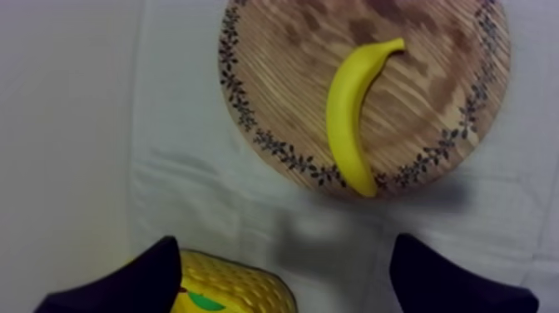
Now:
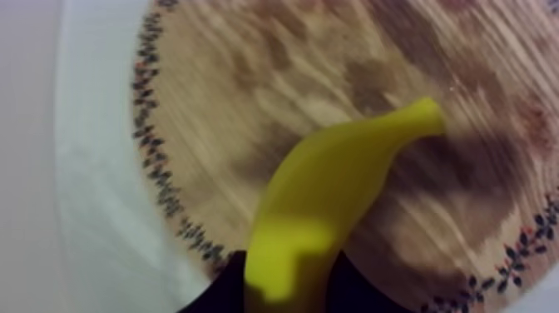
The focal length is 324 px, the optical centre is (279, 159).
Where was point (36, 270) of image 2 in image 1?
[113, 184]
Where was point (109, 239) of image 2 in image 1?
[175, 162]
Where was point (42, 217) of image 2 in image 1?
[125, 141]
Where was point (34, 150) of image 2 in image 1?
[126, 88]
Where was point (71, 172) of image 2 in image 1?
[150, 109]
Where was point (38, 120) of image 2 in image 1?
[131, 67]
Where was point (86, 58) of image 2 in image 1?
[169, 28]
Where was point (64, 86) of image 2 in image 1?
[151, 47]
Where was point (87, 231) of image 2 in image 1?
[157, 158]
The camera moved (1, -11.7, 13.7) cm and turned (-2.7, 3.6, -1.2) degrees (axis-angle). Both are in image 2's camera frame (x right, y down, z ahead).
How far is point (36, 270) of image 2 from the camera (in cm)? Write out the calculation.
Match in image 1: (113, 184)
Lens distortion: too large to triangulate
Estimated depth ~ 27.9 cm
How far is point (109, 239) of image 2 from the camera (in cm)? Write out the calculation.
Match in image 1: (175, 162)
Lens distortion: too large to triangulate
Estimated depth ~ 33.6 cm
